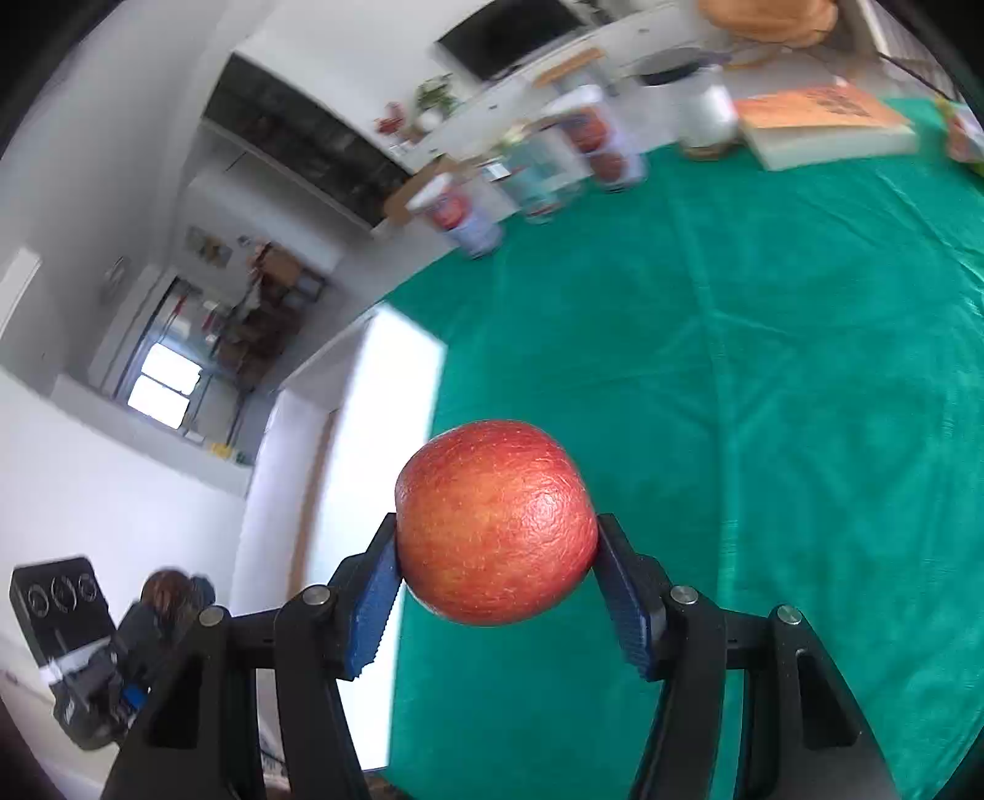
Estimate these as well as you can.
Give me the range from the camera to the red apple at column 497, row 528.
8.8 centimeters
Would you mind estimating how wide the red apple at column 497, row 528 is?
5.4 centimeters
